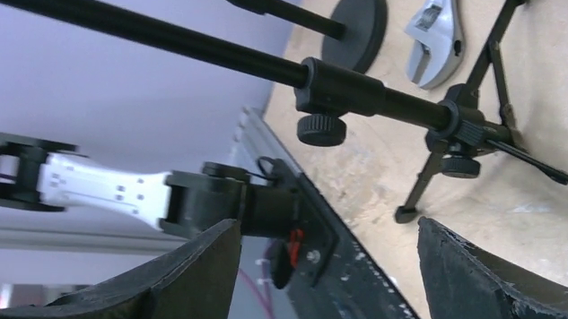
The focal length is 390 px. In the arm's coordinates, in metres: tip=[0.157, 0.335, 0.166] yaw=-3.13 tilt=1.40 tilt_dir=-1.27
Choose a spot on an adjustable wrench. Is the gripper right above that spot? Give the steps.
Adjustable wrench: pixel (432, 27)
Where the gripper would land: (551, 282)
Error right in the picture ≈ -0.032 m
Error up in the picture ≈ 0.204 m
Picture right, in the arm's axes = (cos(yaw), sin(yaw)) = (cos(-3.13), sin(-3.13)) = (-1.000, -0.012)
Picture up, in the arm's axes = (-sin(yaw), cos(yaw)) = (0.012, -1.000)
Move = error right × picture right + error up × picture up = -0.032 × (-1.000, -0.012) + 0.204 × (0.012, -1.000) = (0.034, -0.204) m
New position = tip + move = (0.157, 0.335) + (0.034, -0.204) = (0.191, 0.131) m
Distance to move = √(0.034² + (-0.204)²) = 0.207 m
Lined up (within 0.02 m)? 0.207 ≥ 0.02, so no
